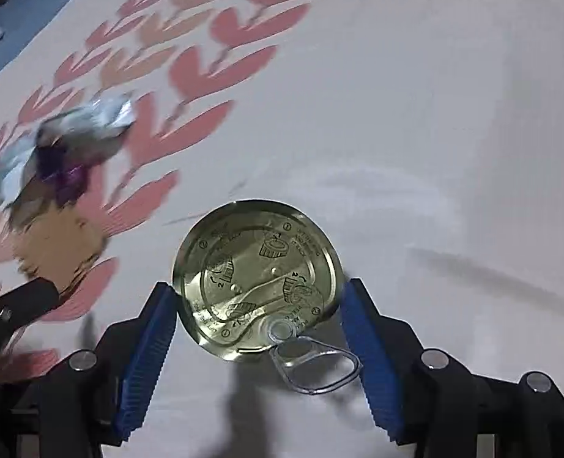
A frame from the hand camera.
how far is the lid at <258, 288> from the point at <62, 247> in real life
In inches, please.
A string stretched from the point at <62, 247> to the lid at <258, 288> would measure 7.5 in.

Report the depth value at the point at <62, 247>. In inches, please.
Looking through the camera, the point at <62, 247> is about 9.4 in away.

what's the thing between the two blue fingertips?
It's a round gold-coloured metal can lid with a pull ring.

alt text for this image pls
A gripper with blue-padded fingers around a metal pull-tab lid over a white cloth with a red leaf print.

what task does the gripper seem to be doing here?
picking up a can lid

